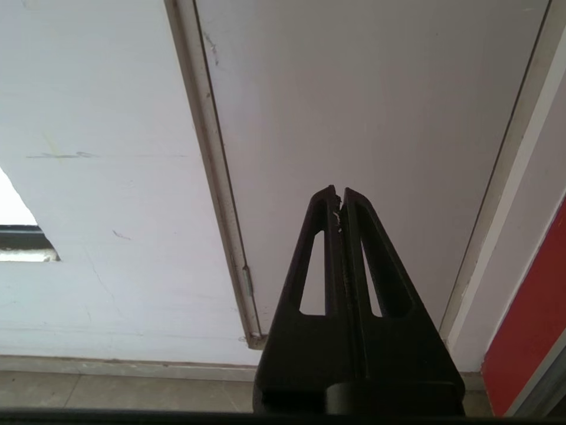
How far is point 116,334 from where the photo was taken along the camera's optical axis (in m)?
1.094

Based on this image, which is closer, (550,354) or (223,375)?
(550,354)

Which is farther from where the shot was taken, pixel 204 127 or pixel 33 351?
pixel 33 351

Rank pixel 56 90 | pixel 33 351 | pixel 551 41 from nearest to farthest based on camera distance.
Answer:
pixel 551 41 < pixel 56 90 < pixel 33 351

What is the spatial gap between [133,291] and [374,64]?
0.756 meters

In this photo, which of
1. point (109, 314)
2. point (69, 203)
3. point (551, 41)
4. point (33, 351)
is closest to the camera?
point (551, 41)

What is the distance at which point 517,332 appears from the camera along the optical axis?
2.633ft

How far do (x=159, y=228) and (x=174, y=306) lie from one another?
0.269 m

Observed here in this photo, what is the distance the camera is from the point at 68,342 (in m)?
1.146

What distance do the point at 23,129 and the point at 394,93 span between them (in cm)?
63.6

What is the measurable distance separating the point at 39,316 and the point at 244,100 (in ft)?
2.857

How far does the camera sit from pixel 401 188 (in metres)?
0.725

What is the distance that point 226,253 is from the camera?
849 millimetres

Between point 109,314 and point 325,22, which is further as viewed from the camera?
point 109,314

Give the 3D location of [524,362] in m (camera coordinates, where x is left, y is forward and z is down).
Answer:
(-0.510, 0.774, 0.317)

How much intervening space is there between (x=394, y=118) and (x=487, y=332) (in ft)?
2.039

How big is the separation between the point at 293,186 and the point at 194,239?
0.243m

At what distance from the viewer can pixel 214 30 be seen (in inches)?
22.93

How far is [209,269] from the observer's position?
0.881 meters

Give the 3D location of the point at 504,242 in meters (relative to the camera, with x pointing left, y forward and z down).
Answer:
(-0.441, 0.735, 0.060)

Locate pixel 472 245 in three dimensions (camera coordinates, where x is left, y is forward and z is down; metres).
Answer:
(-0.403, 0.793, 0.071)

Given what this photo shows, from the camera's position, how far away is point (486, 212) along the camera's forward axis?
73.5 centimetres

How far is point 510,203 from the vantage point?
680 millimetres
